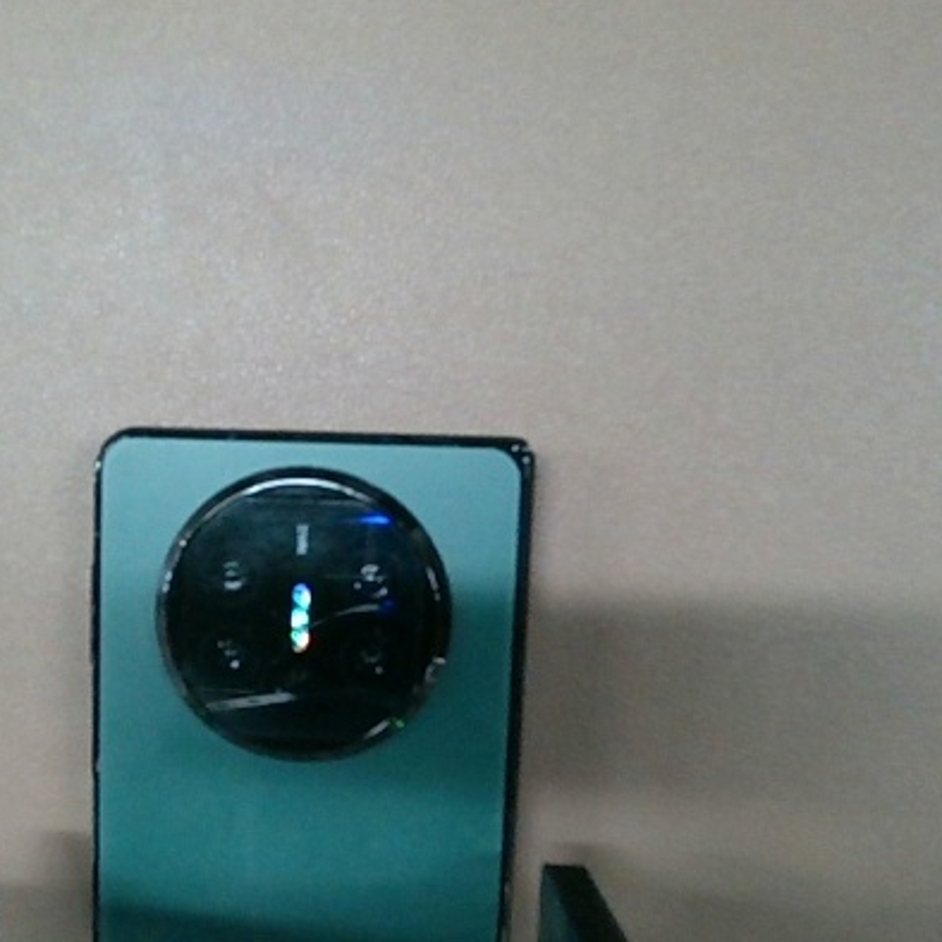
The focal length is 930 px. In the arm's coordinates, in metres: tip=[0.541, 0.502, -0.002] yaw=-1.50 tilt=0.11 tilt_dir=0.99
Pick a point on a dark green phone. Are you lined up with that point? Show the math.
Dark green phone: pixel (309, 787)
Going straight down, the gripper lands at: (275, 885)
Offset right in the image: about 0.008 m
Offset up in the image: about 0.022 m
Image right, in the arm's axes = (cos(yaw), sin(yaw)) = (cos(-1.50), sin(-1.50)) = (0.071, -0.997)
Image up, in the arm's axes = (-sin(yaw), cos(yaw)) = (0.997, 0.071)
Move = offset right * image right + offset up * image up = 0.008 * (0.071, -0.997) + 0.022 * (0.997, 0.071) = (0.023, -0.006) m
Goal = tip + move = (0.541, 0.502) + (0.023, -0.006) = (0.564, 0.496) m
Length of the move = sqrt(0.023^2 + (-0.006)^2) = 0.024 m
Lined up (within 0.02 m)? 0.024 >= 0.02, so no
